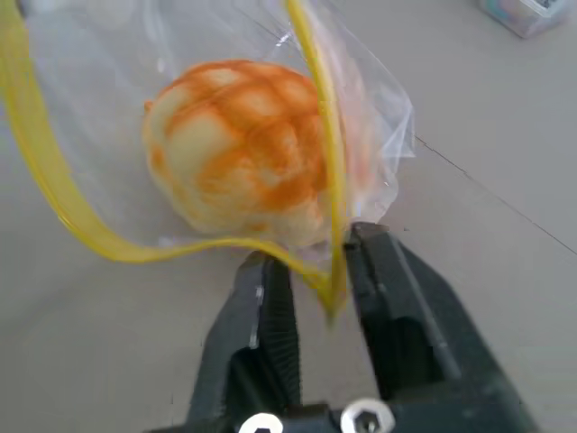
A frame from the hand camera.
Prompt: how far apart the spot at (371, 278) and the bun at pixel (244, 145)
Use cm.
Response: Around 5.4cm.

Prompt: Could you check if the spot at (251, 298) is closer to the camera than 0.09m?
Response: Yes

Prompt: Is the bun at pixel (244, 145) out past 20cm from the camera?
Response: No

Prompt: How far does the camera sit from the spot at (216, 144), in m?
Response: 0.104m or so.

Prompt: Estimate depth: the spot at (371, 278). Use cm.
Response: The camera is 6.9cm from the spot at (371, 278).

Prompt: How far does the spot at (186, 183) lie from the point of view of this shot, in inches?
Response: Maybe 4.5in.

